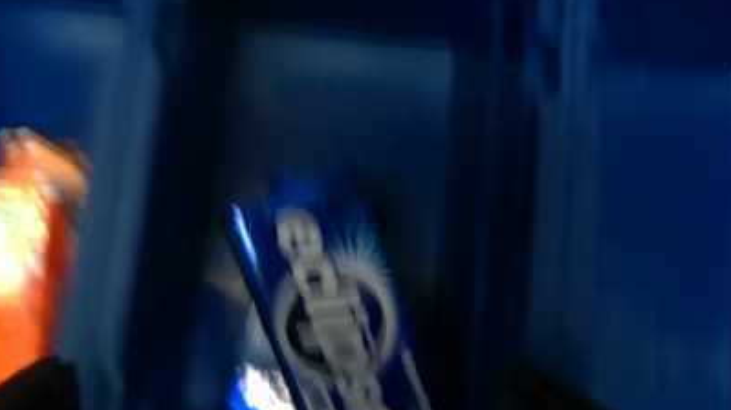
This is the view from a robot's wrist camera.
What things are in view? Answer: A shiny blue item with a pale printed design, a shiny orange-red item, and dark blue compartments or panels.
Tell me the distance from the camera to the point at (x=625, y=152). [cm] Just the number. Answer: 22.6
Depth-wise, the point at (x=43, y=28) or the spot at (x=327, y=326): which comes first? Answer: spot at (x=327, y=326)
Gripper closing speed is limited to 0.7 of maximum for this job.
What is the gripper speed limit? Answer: 0.7 of maximum
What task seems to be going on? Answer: Possibly picking or sorting small packaged items
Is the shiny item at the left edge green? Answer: No, the shiny item at the left edge is orange-red.
Judge whether the point at (x=392, y=328) lies more than 9.9 cm away from the camera. Yes or no? Answer: yes
